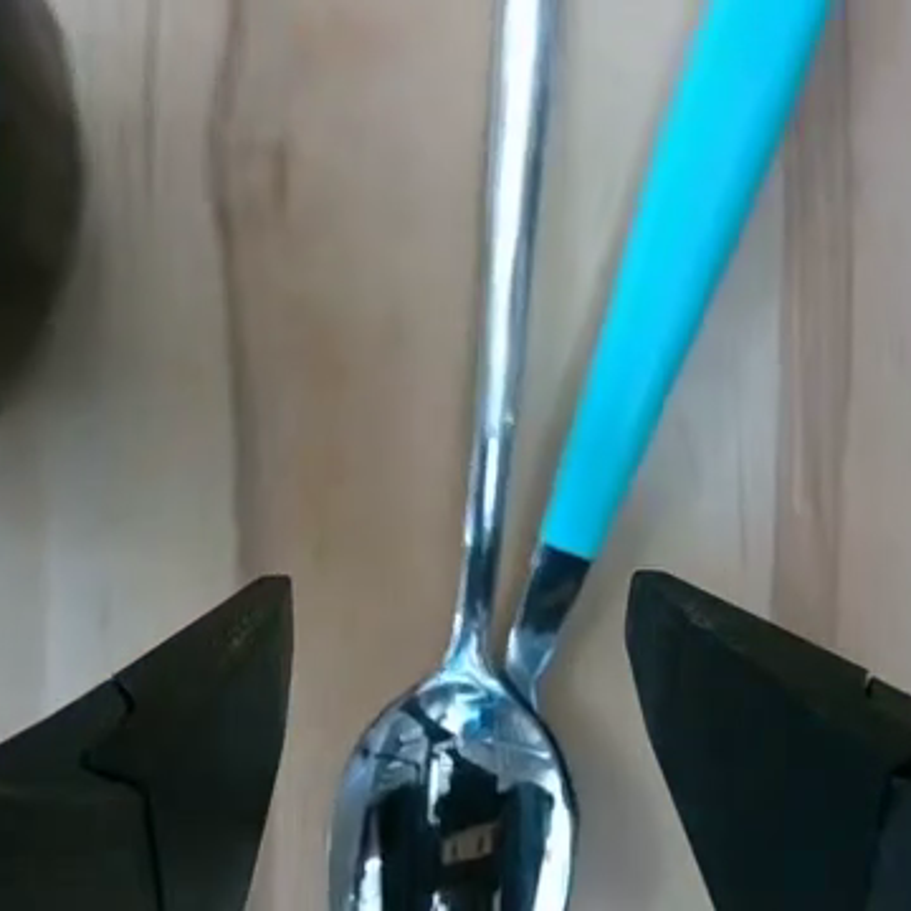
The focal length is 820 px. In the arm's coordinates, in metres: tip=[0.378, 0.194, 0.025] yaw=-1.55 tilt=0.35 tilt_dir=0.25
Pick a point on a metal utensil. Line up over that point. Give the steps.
Metal utensil: at (456, 833)
Where the gripper would land: (461, 571)
Offset right in the image ≈ -0.001 m
Offset up in the image ≈ -0.039 m
Image right, in the arm's axes = (cos(yaw), sin(yaw)) = (cos(-1.55), sin(-1.55)) = (0.021, -1.000)
Image up, in the arm's axes = (-sin(yaw), cos(yaw)) = (1.000, 0.021)
Move = offset right * image right + offset up * image up = -0.001 * (0.021, -1.000) + (-0.039) * (1.000, 0.021) = (-0.039, 0.000) m
Target = tip + move = (0.378, 0.194) + (-0.039, 0.000) = (0.339, 0.194) m
Length of the move = sqrt((-0.039)^2 + 0.000^2) = 0.039 m
Lined up already (within 0.02 m)? 0.039 >= 0.02, so no
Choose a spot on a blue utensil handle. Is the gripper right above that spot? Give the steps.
Blue utensil handle: at (752, 41)
Where the gripper would land: (461, 571)
Offset right in the image ≈ 0.047 m
Offset up in the image ≈ 0.086 m
Image right, in the arm's axes = (cos(yaw), sin(yaw)) = (cos(-1.55), sin(-1.55)) = (0.021, -1.000)
Image up, in the arm's axes = (-sin(yaw), cos(yaw)) = (1.000, 0.021)
Move = offset right * image right + offset up * image up = 0.047 * (0.021, -1.000) + 0.086 * (1.000, 0.021) = (0.087, -0.045) m
Target = tip + move = (0.378, 0.194) + (0.087, -0.045) = (0.465, 0.149) m
Length of the move = sqrt(0.087^2 + (-0.045)^2) = 0.098 m
Lined up (within 0.02 m)? 0.098 >= 0.02, so no
